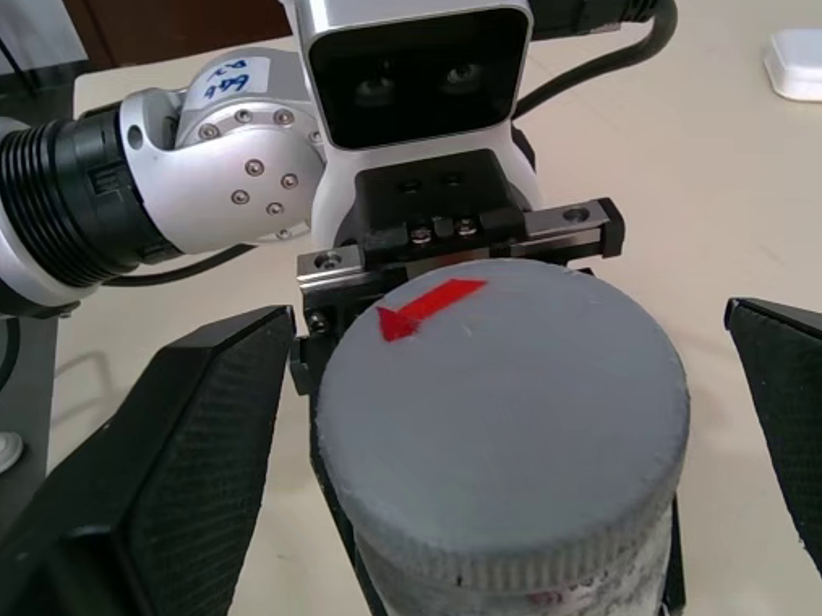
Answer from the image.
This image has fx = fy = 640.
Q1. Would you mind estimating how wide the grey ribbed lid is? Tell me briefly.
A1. That'd be about 4.1 cm.

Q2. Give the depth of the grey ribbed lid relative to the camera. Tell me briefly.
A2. That's 6.7 cm.

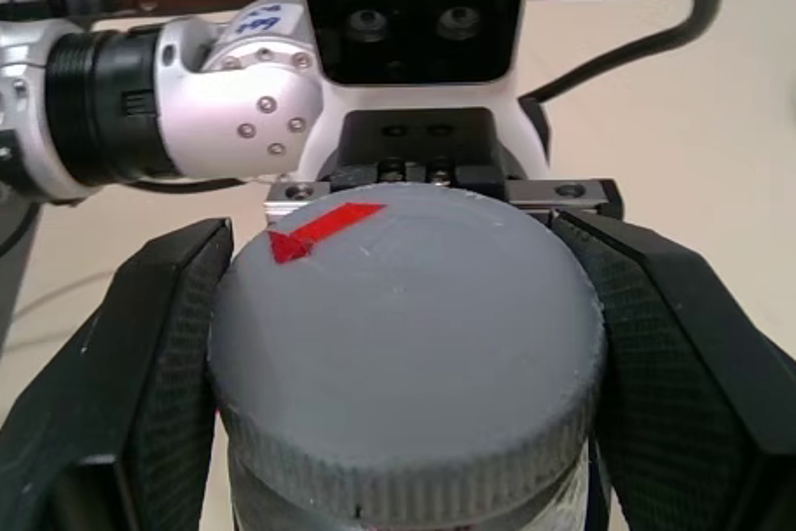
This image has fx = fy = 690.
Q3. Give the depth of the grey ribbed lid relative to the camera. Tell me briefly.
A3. That's 7.2 cm.

